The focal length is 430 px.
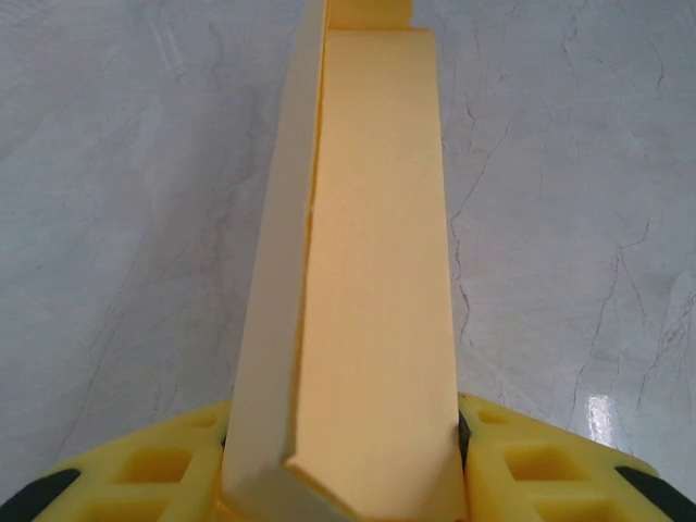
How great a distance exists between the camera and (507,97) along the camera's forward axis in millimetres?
288

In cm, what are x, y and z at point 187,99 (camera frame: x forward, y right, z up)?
(28.8, -10.5, 11.1)

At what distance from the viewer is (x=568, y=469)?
0.062 meters

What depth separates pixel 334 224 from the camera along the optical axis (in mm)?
94

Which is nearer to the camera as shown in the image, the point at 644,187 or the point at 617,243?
the point at 617,243

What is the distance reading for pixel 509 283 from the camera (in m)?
0.205

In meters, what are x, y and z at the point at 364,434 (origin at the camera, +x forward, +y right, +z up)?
(0.070, 0.004, -0.028)

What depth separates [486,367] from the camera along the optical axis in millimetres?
182

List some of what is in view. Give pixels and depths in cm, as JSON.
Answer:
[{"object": "box", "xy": [370, 283], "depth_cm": 8.7}]

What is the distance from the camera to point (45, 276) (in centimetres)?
20.9

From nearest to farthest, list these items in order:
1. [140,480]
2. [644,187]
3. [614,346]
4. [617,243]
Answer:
[140,480], [614,346], [617,243], [644,187]

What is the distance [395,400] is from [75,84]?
33.5cm

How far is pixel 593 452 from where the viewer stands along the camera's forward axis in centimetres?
6.5

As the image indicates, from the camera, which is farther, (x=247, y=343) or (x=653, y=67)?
(x=653, y=67)

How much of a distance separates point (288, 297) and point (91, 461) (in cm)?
4.1

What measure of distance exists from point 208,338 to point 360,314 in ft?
0.417

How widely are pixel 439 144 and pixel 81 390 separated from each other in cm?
17.2

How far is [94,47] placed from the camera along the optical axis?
32.6cm
